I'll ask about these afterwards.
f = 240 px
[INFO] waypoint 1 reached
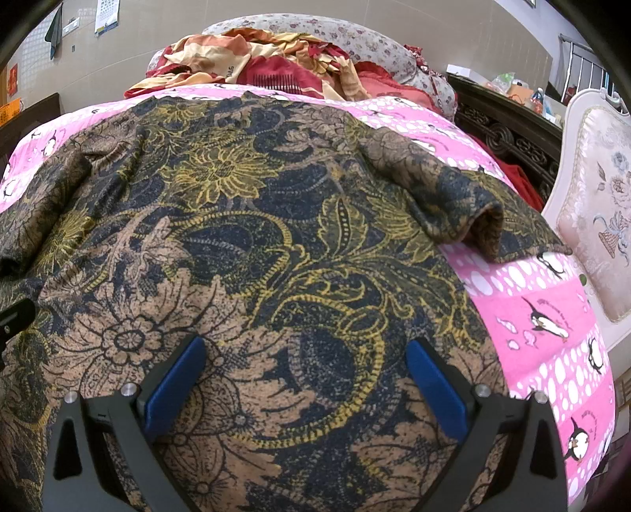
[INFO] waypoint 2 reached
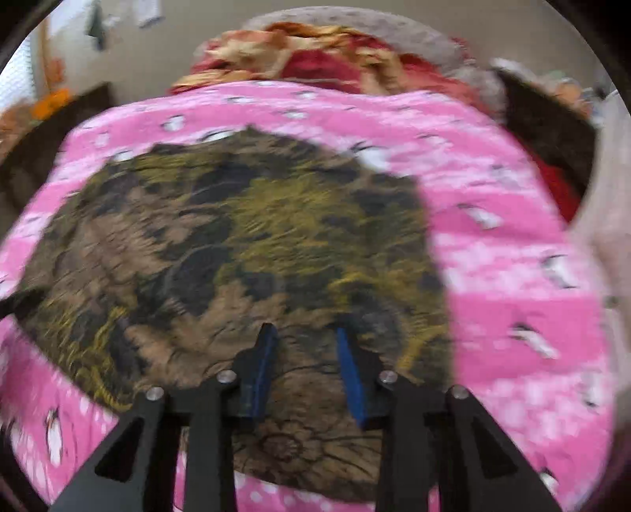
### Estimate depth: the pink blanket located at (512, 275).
16.2cm

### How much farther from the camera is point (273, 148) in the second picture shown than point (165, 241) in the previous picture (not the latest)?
10.3cm

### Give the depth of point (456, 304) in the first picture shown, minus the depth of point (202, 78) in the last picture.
-30.5cm

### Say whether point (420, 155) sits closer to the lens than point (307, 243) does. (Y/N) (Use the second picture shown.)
N

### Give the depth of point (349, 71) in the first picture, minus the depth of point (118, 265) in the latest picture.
44.7cm

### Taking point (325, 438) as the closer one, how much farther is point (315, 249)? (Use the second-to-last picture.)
6.9cm

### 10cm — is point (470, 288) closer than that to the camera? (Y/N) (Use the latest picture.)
N

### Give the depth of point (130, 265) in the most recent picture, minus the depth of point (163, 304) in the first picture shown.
4.5cm

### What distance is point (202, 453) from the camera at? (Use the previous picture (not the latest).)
7.0cm

